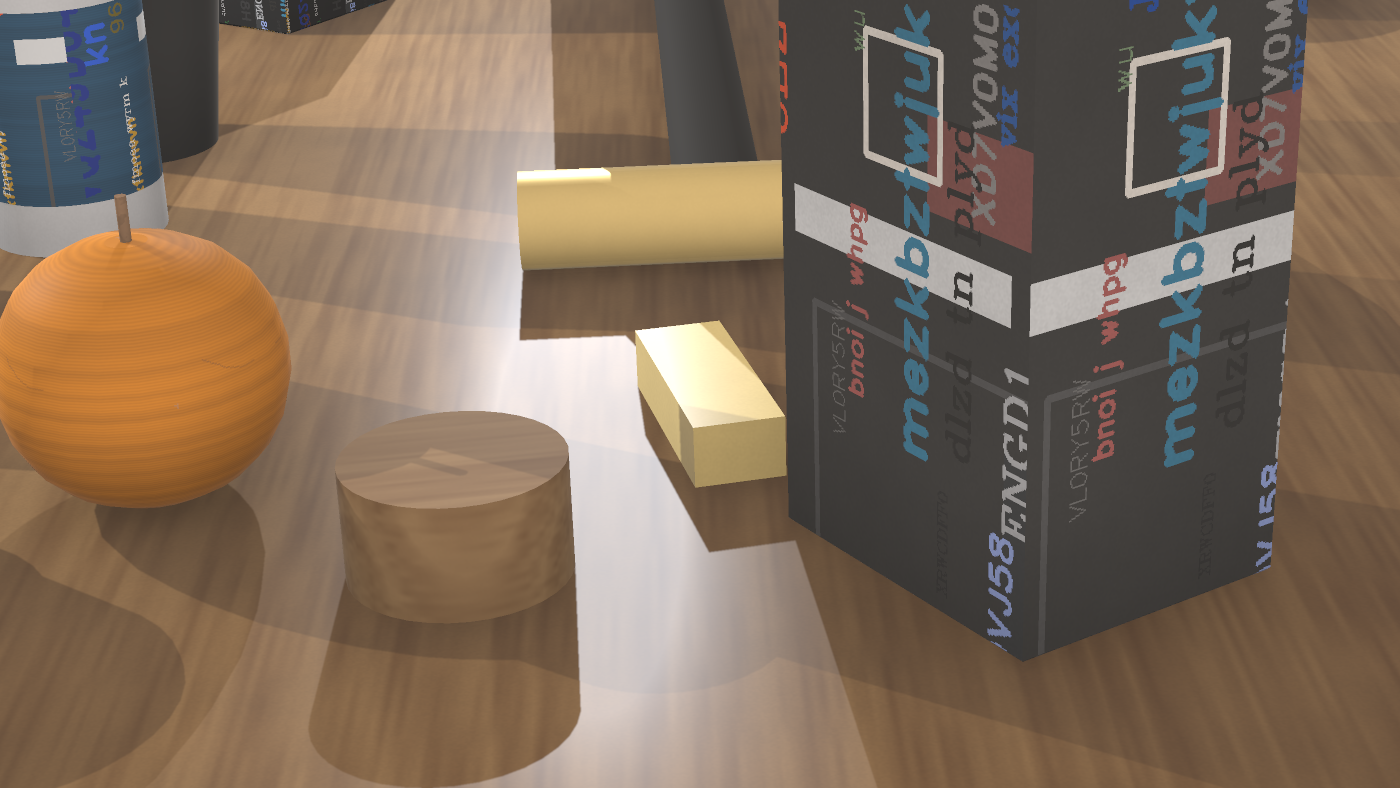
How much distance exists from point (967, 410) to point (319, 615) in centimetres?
13.6

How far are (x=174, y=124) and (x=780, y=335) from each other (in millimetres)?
246

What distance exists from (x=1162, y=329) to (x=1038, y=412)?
1.21 inches

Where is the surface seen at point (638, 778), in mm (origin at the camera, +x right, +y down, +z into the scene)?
(-11, 67, 427)

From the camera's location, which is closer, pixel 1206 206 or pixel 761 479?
pixel 1206 206

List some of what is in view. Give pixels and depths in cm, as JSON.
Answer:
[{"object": "block", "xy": [710, 404], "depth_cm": 54.1}, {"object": "cylinder", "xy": [456, 516], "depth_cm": 47.3}]

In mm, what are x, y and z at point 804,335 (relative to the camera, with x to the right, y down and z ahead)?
(21, -12, 496)

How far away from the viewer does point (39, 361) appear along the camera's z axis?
0.504 metres

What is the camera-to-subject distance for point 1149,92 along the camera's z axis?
430mm

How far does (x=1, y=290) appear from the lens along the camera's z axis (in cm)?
66.5

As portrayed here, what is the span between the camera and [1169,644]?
18.29 inches

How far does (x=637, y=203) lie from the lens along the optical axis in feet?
2.136

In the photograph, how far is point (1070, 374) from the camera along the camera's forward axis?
1.449 ft

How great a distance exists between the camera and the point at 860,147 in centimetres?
46.3

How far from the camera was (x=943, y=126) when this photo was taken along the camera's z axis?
440 millimetres

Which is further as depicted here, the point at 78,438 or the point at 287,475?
the point at 287,475

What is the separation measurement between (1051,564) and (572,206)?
0.234 metres

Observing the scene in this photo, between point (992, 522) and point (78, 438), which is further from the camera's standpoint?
point (78, 438)
